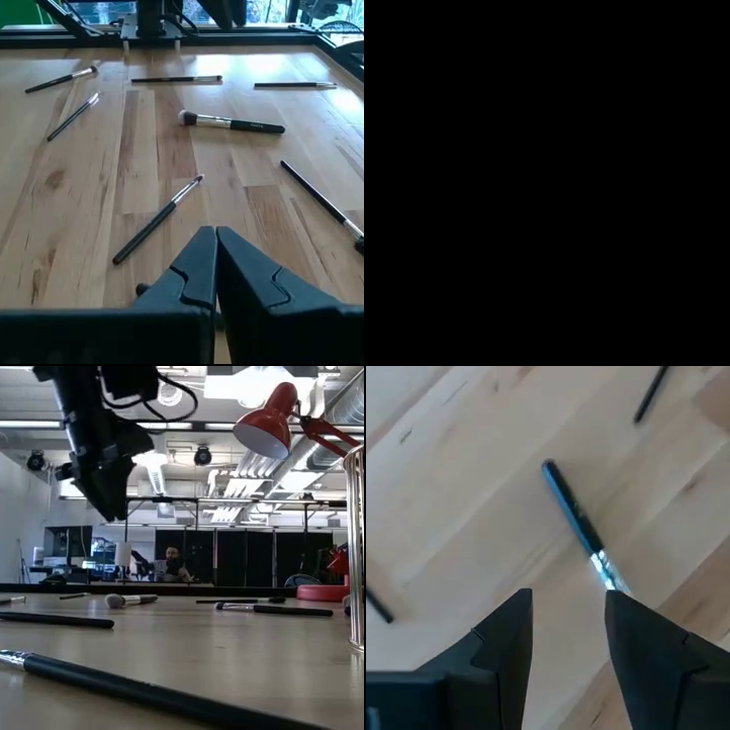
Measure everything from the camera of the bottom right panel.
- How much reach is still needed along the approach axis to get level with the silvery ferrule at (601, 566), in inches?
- 4.2in
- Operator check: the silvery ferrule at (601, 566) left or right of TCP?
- right
